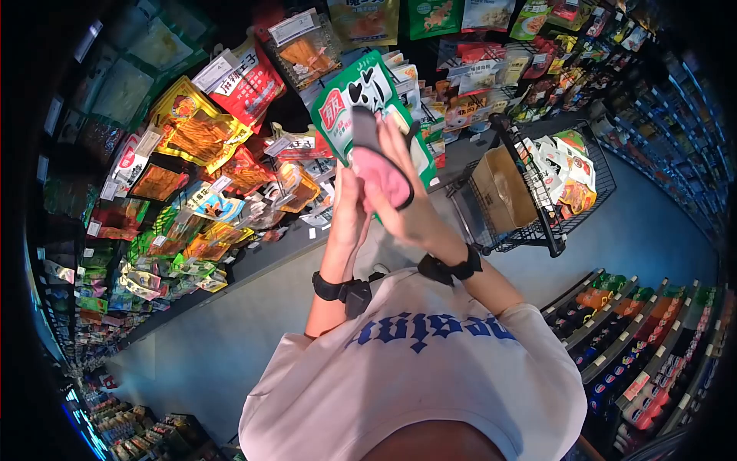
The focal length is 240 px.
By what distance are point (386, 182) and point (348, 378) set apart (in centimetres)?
23.0

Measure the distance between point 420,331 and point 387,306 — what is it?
0.11m

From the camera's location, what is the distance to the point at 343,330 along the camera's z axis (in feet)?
1.19

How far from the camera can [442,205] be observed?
1.54 m

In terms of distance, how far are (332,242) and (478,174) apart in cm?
78.6

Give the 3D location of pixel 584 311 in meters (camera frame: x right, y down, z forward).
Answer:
(1.222, 0.461, 1.002)

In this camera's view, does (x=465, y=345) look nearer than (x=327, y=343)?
Yes

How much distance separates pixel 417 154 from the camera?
1.208 ft

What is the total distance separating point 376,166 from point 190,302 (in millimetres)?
2303

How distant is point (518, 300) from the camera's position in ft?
1.25

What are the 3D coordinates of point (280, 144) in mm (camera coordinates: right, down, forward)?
(-264, -229, 521)

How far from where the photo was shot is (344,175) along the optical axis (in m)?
0.22

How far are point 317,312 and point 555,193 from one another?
0.94m

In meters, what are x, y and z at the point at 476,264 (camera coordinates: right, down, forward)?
(0.142, 0.045, 0.346)

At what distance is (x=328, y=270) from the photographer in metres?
0.33

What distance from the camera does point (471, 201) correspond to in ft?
5.07

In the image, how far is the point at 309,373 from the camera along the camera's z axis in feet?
0.80

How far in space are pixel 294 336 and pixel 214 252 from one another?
40.96 inches

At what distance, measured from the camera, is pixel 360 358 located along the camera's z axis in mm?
260
